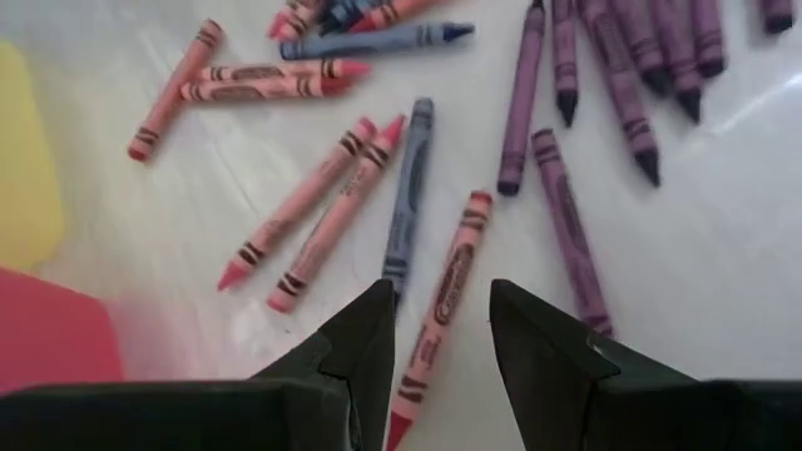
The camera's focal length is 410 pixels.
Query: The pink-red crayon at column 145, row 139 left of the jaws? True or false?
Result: True
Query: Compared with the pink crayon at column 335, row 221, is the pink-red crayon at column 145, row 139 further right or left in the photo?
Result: Left
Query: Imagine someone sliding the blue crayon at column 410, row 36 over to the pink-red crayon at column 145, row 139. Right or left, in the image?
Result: Left
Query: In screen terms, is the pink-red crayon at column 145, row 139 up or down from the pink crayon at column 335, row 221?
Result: Up
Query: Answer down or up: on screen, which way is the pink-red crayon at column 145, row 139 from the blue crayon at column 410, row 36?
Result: Down
